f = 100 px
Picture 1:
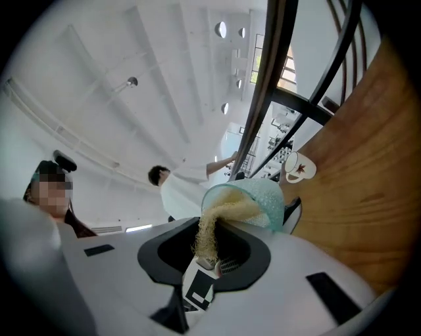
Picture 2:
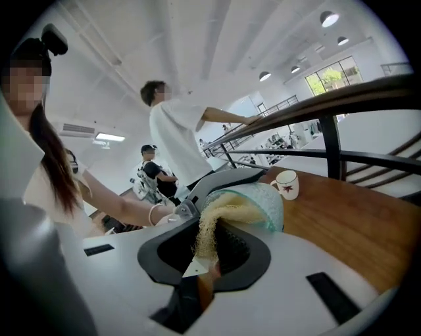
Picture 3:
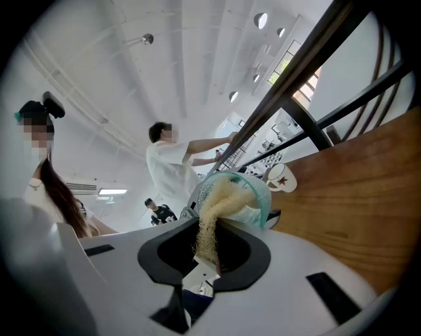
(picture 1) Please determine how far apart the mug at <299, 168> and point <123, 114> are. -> roughly 322.5 cm
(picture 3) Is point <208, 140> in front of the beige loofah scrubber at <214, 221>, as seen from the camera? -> no
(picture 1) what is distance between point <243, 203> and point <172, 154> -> roughly 420.8 cm
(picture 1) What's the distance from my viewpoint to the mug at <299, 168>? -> roughly 25.0 cm
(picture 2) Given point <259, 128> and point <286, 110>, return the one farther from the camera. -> point <259, 128>
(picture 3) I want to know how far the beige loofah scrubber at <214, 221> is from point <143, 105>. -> roughly 350.9 cm
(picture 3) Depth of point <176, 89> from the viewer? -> roughly 275.5 cm
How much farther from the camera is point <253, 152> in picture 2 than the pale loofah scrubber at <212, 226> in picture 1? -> 75.7 cm
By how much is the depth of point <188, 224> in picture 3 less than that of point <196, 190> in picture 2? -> 5.1 cm
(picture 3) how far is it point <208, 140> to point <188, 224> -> roughly 70.1 cm
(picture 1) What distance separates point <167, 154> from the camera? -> roughly 368.4 cm
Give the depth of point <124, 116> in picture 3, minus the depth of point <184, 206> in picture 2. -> 193.5 cm
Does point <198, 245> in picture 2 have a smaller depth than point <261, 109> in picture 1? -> yes
